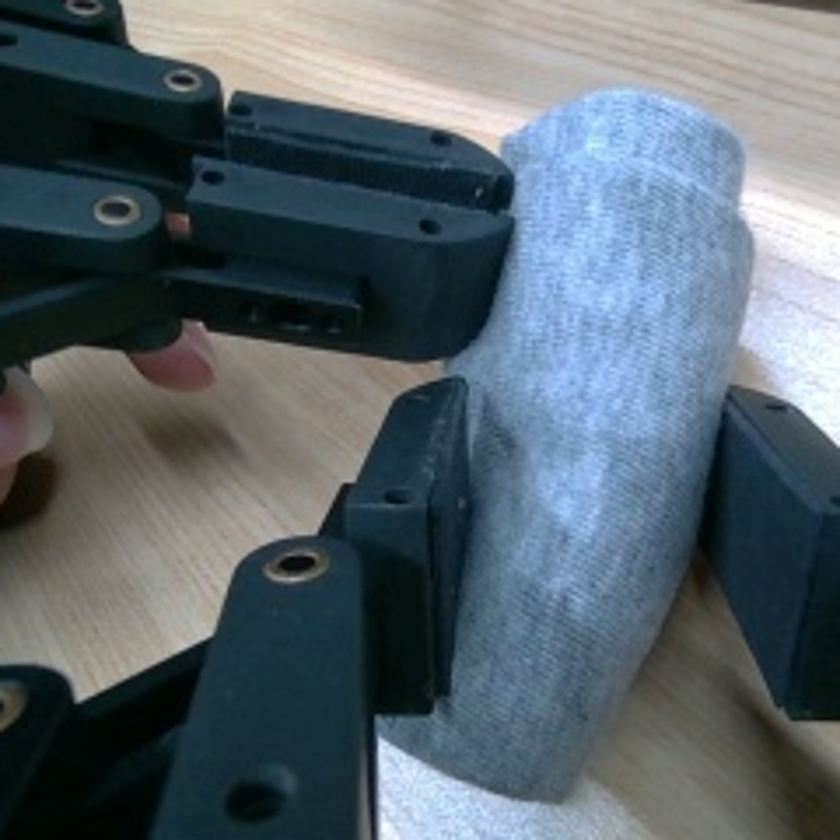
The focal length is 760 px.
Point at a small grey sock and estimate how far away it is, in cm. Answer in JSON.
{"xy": [593, 365], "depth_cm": 8.4}
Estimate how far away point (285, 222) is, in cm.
9.1
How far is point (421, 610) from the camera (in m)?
0.068
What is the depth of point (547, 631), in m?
0.081
